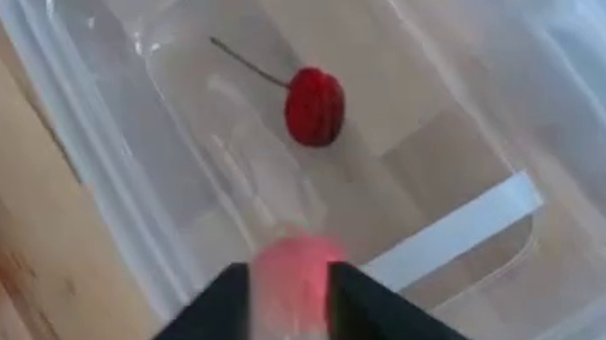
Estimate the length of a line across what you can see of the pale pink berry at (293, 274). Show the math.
True size ≈ 3.1 cm
Endpoints: (281, 330), (302, 235)
Size in pixels = √((302 - 281)² + (330 - 235)²) = 97 px
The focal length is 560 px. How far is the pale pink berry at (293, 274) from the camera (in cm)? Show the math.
Distance = focal length · true size / size in pixels = 560 · 3.1 / 97 = 17.9 cm
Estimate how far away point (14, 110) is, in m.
0.207
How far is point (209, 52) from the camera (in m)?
0.194
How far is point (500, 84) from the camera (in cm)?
17.5
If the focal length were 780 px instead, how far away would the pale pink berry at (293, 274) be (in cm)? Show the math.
Distance = focal length · true size / size in pixels = 780 · 3.1 / 97 = 24.9 cm
